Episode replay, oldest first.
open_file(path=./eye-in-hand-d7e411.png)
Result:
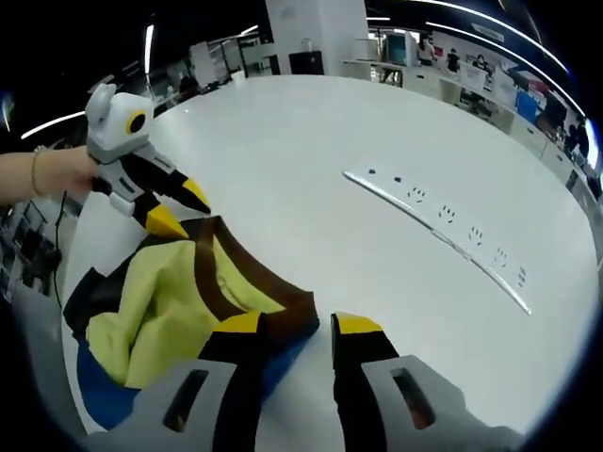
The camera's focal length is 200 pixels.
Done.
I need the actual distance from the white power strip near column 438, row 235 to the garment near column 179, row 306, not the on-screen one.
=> 232 millimeters.
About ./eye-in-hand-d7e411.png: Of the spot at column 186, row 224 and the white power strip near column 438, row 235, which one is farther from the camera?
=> The spot at column 186, row 224.
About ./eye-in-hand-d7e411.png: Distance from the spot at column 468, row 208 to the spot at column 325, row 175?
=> 185 millimeters.
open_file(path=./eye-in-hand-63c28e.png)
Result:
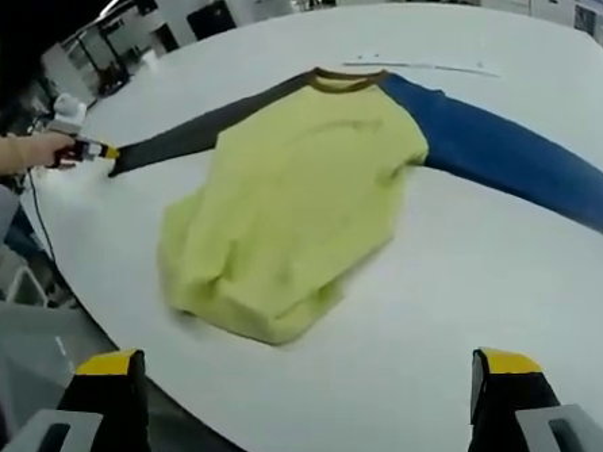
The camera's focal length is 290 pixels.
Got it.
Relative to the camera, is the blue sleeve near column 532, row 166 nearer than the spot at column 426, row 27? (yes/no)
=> Yes.
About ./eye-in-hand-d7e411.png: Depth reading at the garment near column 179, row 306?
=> 119 millimeters.
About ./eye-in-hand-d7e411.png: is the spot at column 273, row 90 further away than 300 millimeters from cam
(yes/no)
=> Yes.
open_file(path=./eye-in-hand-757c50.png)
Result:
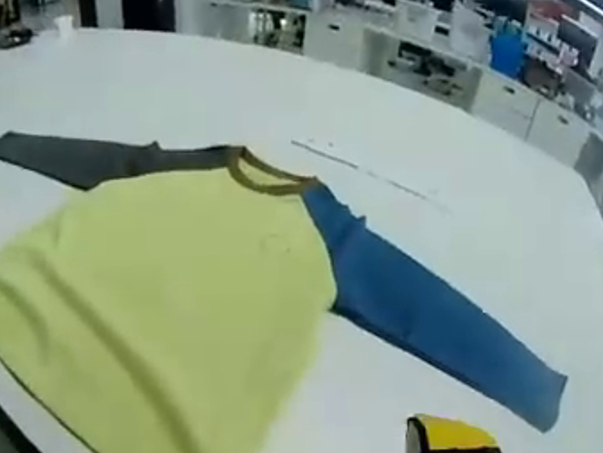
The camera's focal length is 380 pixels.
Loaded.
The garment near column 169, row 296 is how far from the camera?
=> 348 millimeters.
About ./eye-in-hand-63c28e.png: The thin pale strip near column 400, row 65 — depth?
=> 424 millimeters.
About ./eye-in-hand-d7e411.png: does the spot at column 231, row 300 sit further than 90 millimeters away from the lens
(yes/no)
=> Yes.
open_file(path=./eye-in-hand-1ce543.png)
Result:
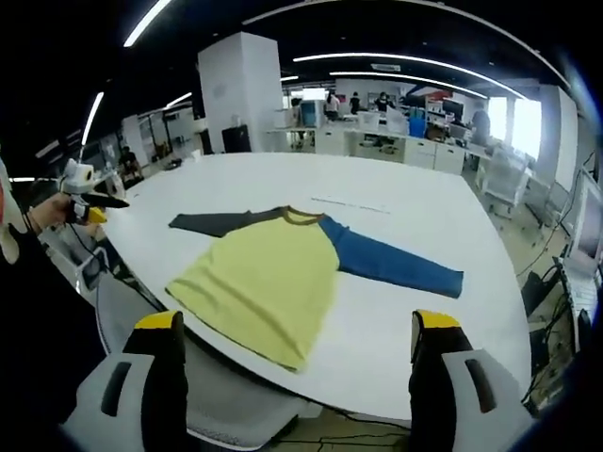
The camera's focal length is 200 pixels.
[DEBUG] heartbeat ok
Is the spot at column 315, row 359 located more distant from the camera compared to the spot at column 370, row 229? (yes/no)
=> No.
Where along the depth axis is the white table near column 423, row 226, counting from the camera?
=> 527 millimeters.
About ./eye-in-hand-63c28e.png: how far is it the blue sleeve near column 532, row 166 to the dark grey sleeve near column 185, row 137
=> 530 millimeters.
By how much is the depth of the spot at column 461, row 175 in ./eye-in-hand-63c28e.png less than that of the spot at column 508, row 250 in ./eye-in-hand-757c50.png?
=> 276 millimeters.
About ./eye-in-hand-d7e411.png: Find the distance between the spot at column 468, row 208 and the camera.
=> 170 millimeters.
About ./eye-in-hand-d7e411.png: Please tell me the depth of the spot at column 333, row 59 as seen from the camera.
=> 1806 millimeters.
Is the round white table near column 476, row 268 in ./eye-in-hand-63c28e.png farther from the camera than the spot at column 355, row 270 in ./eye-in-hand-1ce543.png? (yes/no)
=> No.
